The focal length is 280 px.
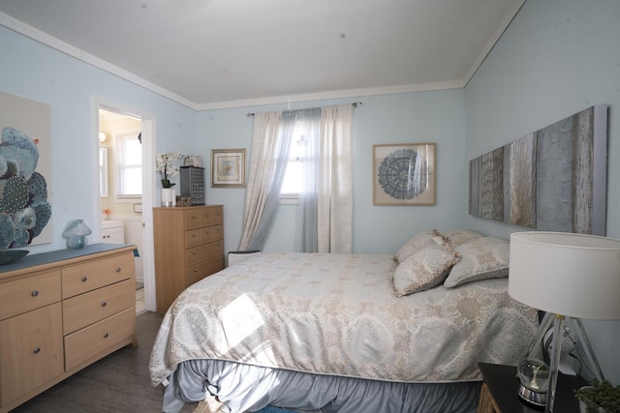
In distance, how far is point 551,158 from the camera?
143 centimetres

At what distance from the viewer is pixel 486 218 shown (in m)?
2.34

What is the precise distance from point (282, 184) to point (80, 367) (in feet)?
8.44

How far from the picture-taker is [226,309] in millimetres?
1729

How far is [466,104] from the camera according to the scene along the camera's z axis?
3100 millimetres

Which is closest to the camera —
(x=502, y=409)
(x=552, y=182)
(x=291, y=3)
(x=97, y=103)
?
(x=502, y=409)

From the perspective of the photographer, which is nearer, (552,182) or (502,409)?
(502,409)

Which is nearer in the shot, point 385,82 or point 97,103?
point 97,103

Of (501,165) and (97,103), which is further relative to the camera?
(97,103)

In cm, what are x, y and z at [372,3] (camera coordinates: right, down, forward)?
(42, -138, 188)

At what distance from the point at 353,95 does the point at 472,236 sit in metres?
2.14

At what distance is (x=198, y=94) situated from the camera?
3.58 meters

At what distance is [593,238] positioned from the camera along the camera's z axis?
0.93 m

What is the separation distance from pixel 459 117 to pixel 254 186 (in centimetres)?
264

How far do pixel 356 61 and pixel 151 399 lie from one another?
10.4ft

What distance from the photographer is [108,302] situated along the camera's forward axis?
2.25m

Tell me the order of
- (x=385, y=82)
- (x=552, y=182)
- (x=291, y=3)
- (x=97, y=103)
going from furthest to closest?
(x=385, y=82) → (x=97, y=103) → (x=291, y=3) → (x=552, y=182)

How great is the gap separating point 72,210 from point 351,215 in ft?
9.15

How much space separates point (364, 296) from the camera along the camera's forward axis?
1.72m

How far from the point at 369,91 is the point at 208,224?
2626mm

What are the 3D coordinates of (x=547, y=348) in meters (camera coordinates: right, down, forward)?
(1.11, 0.67, 1.29)

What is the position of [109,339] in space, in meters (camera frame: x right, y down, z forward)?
(-1.62, 1.08, 2.25)

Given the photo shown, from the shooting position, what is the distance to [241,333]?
169cm
